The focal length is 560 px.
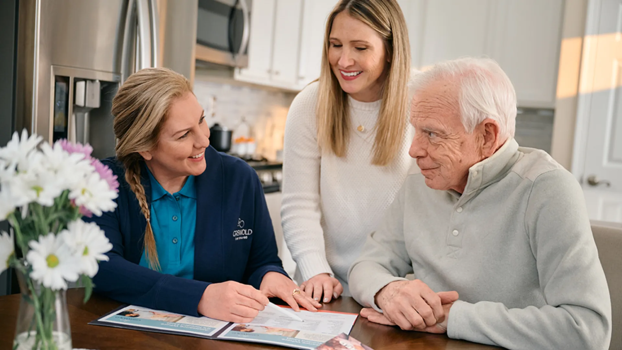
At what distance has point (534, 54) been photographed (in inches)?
174

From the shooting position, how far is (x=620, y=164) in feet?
13.1

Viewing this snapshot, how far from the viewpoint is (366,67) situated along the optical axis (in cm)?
170

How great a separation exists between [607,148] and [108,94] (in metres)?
3.46

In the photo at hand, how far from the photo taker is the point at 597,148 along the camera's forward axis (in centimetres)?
405

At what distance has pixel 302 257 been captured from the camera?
1.74 metres

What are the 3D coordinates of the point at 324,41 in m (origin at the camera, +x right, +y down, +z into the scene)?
(0.04, -0.43, 1.80)

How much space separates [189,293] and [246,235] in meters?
0.39

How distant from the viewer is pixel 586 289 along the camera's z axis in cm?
114

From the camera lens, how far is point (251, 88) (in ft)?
15.5

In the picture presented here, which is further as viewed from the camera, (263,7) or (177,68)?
(263,7)

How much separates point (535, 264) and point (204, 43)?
241cm

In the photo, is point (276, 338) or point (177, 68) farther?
point (177, 68)

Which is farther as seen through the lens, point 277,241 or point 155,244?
point 277,241

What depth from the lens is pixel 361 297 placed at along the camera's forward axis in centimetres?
138

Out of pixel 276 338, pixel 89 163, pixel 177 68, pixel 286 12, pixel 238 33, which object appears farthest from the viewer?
pixel 286 12

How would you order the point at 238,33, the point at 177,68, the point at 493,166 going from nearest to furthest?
the point at 493,166 → the point at 177,68 → the point at 238,33

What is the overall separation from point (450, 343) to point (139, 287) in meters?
0.70

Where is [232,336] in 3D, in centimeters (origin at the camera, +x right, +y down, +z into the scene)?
(-16, 32, 110)

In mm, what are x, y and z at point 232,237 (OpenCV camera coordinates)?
(-220, 175, 1568)

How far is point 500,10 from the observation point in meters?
4.51

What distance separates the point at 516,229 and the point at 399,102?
600 mm

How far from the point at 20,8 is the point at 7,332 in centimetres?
126
